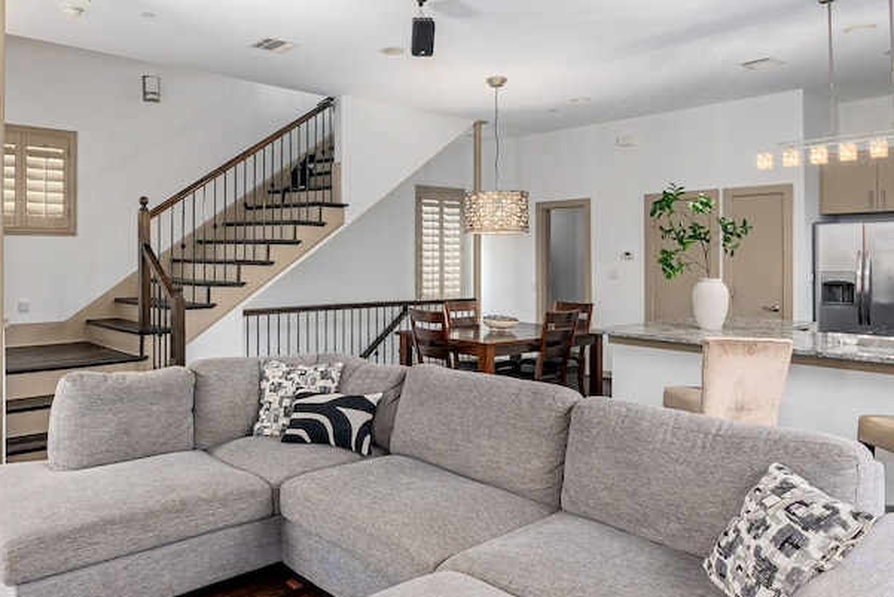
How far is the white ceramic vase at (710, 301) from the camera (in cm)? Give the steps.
Endpoints: (710, 277), (710, 331)
Actual size ~ 34.9 cm
Apparent size = 331 - 277 = 54 px
Focal length ~ 730 px
Depth = focal length * actual size / apparent size = 730 * 34.9 / 54 = 471.8 cm
